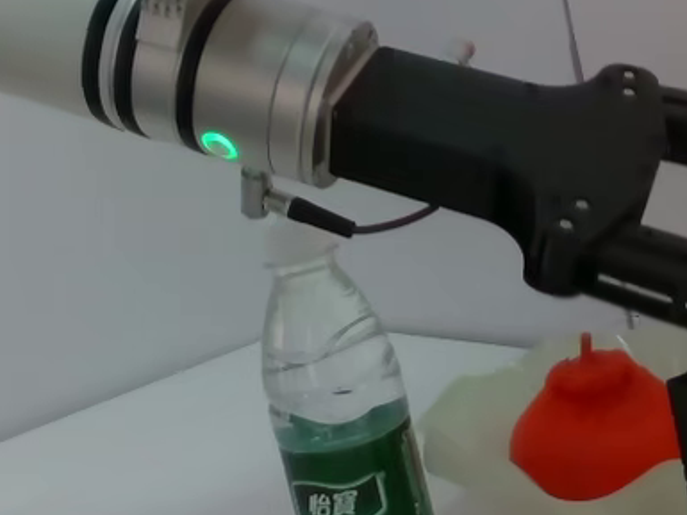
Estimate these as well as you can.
<question>Compute the depth of point column 13, row 6 in camera coordinates.</question>
<answer>About 379 mm.</answer>
<question>Is point column 397, row 405 more in the foreground than point column 493, row 139? True or false?</question>
<answer>False.</answer>
<question>Judging from the image, how far is point column 13, row 6 from point column 425, row 458?</question>
<answer>About 268 mm.</answer>
<question>Can you tell me whether point column 521, row 401 or point column 289, row 298 is closer to the camera?</question>
<answer>Point column 289, row 298.</answer>
<question>Guess how far point column 425, row 458 is from the lens.</question>
<answer>About 501 mm.</answer>
<question>What's the distance to point column 625, row 408 from the camera position?</question>
<answer>About 500 mm.</answer>
<question>If you stretched a string from point column 397, row 405 straight to point column 289, row 298, how long would it be?</question>
<answer>About 66 mm.</answer>
